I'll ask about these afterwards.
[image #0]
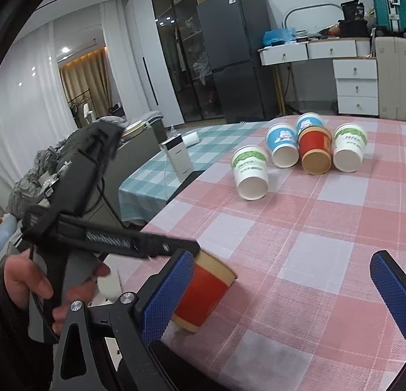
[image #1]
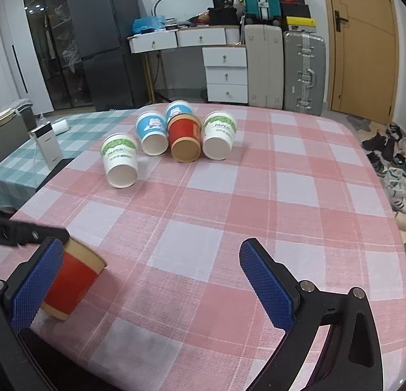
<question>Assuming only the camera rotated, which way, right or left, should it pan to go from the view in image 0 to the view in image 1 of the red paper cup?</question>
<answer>right</answer>
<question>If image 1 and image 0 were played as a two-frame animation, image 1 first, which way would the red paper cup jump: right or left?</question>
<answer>right</answer>
